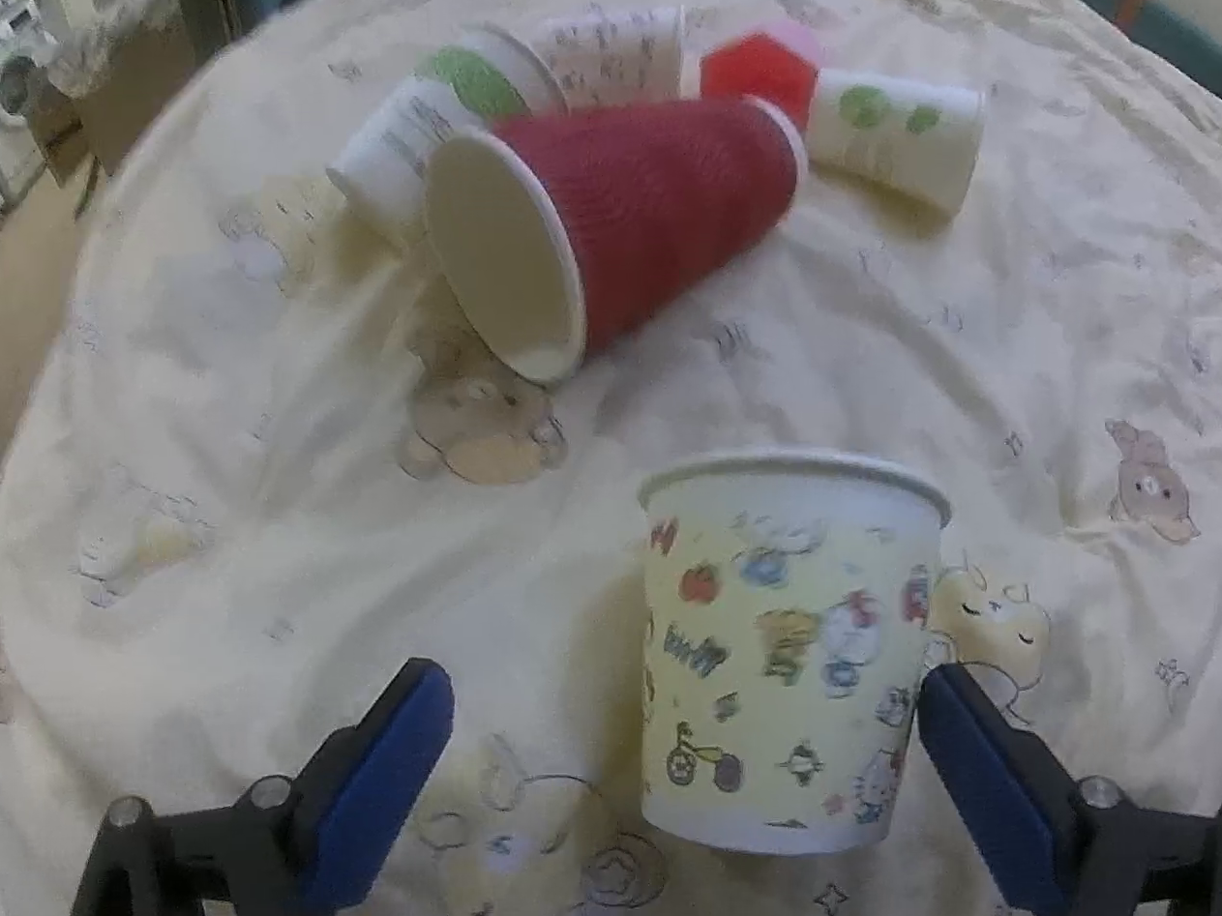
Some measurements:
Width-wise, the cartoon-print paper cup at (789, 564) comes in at 5.3 cm.
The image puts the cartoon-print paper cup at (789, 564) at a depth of 9.8 cm.
